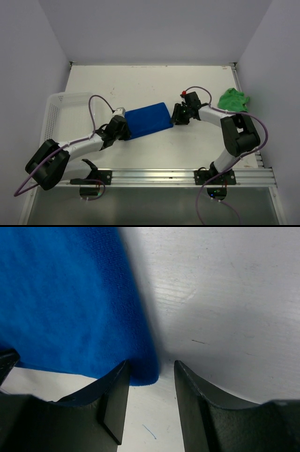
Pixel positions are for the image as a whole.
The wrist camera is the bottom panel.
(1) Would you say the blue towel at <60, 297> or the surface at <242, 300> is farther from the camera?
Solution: The blue towel at <60, 297> sits farther back.
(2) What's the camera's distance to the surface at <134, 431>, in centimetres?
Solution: Depth: 24.0 centimetres.
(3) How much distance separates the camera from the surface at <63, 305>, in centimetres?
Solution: Around 17.0 centimetres.
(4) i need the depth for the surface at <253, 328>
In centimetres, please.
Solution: Approximately 11.1 centimetres.
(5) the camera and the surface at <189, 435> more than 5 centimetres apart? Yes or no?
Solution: Yes.
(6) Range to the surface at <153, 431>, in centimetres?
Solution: Depth: 21.8 centimetres.
